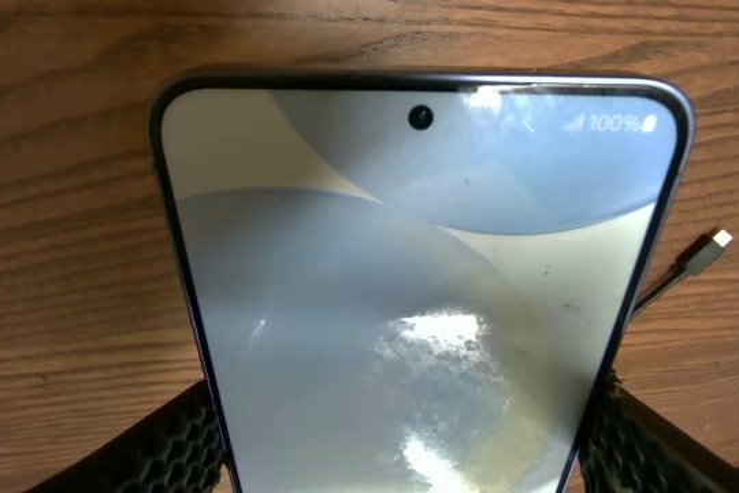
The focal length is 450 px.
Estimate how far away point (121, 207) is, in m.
0.160
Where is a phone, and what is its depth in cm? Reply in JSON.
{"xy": [415, 214], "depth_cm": 6.9}
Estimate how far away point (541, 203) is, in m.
0.069
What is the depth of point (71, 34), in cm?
13.3
